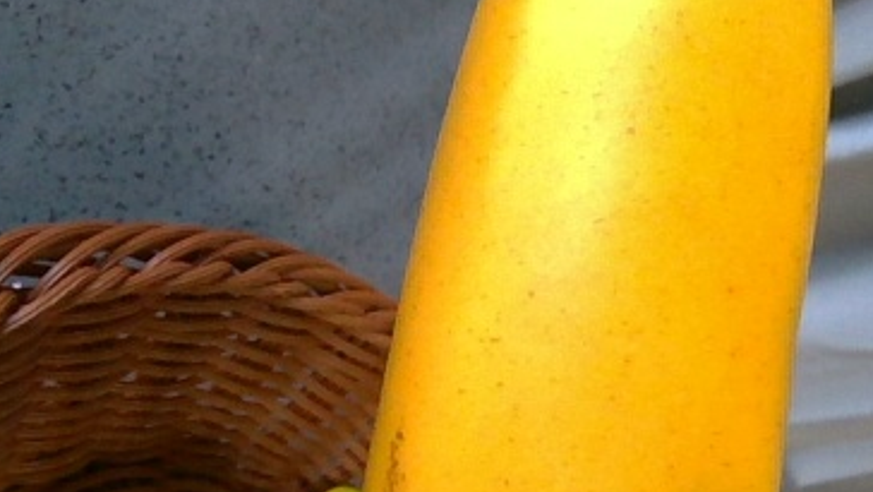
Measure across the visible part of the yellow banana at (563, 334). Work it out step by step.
Real size ≈ 3.4 cm
Edge pixels: (396, 322), (793, 351)
Apparent size = √((793 − 396)² + (351 − 322)²) = 398 px
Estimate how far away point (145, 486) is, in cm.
22.2
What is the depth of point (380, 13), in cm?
37.4
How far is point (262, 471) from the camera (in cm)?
24.0
